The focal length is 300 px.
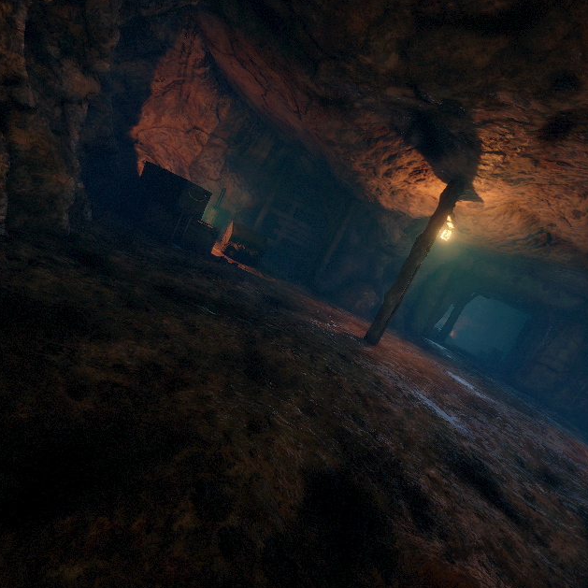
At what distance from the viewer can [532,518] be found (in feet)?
10.5

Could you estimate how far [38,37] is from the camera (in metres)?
4.58

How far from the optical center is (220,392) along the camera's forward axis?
8.63 feet

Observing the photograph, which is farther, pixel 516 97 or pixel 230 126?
pixel 230 126

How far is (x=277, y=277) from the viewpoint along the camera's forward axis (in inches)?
447

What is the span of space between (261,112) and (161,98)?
3382mm

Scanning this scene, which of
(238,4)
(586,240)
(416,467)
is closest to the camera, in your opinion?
(416,467)

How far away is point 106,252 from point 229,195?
31.4ft

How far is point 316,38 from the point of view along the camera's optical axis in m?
4.70

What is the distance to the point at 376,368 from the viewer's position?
5.47m

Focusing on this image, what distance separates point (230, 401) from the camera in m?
2.50

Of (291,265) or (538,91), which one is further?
(291,265)

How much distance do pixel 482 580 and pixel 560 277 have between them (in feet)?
49.2

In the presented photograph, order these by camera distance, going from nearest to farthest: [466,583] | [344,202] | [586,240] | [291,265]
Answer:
[466,583] → [586,240] → [344,202] → [291,265]

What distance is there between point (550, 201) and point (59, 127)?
10984mm

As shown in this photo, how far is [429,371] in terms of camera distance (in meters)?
8.08

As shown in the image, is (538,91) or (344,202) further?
(344,202)

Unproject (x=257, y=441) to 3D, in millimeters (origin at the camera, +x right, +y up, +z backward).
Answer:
(-253, -1024, -2075)

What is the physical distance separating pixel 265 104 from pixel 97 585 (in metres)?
11.4

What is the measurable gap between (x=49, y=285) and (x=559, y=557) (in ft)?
17.9

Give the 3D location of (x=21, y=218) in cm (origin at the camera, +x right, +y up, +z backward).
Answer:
(-365, 102, -401)

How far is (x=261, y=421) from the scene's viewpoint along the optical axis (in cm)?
236

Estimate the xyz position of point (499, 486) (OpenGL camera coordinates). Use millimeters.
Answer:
(2415, -2262, -3521)
